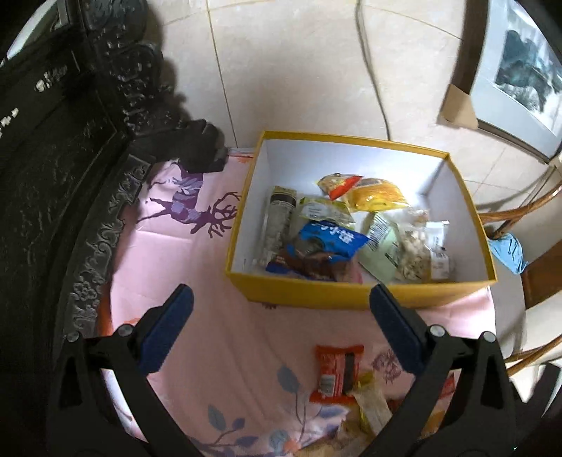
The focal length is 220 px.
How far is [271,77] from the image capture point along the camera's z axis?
337mm

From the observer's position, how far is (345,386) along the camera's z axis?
0.659 feet

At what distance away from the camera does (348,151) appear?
319 millimetres

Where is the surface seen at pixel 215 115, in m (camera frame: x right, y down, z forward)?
(-0.140, -0.233, 0.410)

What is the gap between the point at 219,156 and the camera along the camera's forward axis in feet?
1.368

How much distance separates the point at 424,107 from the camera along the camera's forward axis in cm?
34.1

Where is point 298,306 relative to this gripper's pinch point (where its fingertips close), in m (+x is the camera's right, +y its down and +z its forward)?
(0.024, 0.076, 0.147)

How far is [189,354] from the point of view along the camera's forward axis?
249 millimetres

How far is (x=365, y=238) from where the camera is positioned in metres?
0.261

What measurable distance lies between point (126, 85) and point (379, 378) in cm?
61.3

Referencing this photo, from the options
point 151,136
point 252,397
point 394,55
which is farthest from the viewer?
point 151,136

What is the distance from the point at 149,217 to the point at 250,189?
26.1 cm

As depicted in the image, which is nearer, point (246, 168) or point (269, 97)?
point (269, 97)

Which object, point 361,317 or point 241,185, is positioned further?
point 241,185

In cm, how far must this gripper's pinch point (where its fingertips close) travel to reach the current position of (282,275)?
14.1

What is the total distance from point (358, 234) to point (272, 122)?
30.4 cm

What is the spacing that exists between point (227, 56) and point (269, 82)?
0.098 meters

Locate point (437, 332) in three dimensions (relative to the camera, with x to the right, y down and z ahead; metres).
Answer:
(0.061, 0.042, 0.059)

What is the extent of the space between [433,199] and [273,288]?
0.343 metres

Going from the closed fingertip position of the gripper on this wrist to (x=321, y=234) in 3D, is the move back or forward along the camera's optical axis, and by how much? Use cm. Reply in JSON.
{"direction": "forward", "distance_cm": 14.3}

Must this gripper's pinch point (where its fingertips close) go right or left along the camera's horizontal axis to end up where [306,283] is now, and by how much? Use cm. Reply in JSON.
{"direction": "right", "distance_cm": 2.2}

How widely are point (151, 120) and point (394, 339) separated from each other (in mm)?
459

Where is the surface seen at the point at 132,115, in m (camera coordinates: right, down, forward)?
(-0.286, -0.210, 0.305)

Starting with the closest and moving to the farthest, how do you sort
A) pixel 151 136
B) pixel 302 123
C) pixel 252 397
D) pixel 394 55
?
1. pixel 252 397
2. pixel 394 55
3. pixel 151 136
4. pixel 302 123

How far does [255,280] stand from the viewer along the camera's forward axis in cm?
19.1

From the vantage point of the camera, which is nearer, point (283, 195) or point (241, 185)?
point (283, 195)

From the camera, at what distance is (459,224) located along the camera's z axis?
0.251m
